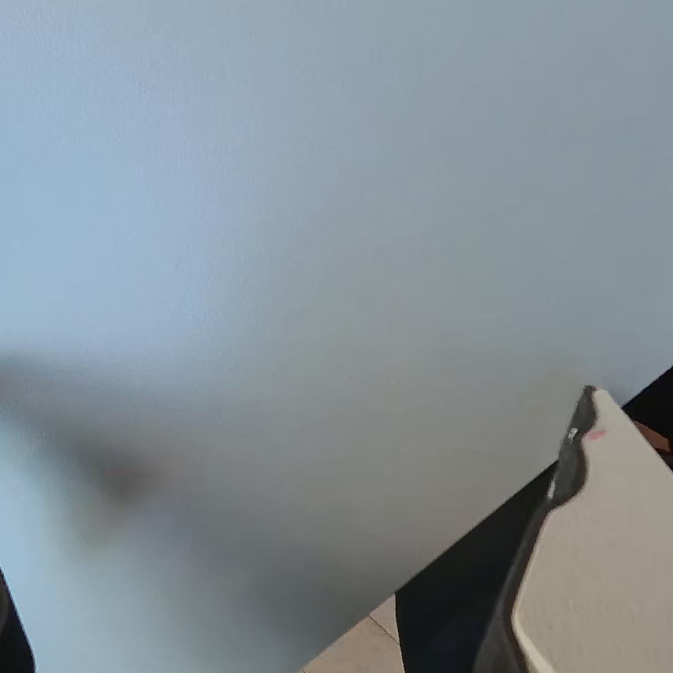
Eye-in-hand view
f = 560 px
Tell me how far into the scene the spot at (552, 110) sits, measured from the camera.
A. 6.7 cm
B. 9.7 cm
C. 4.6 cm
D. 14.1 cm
D. 14.1 cm

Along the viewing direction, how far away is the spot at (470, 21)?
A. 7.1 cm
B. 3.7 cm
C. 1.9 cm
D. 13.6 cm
D. 13.6 cm

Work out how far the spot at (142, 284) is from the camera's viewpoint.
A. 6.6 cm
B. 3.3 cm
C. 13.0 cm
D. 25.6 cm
C. 13.0 cm

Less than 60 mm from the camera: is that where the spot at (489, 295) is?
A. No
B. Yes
A. No

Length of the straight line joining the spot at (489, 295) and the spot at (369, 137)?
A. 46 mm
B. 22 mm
A. 46 mm

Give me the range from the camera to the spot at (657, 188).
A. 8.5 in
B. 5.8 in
B. 5.8 in

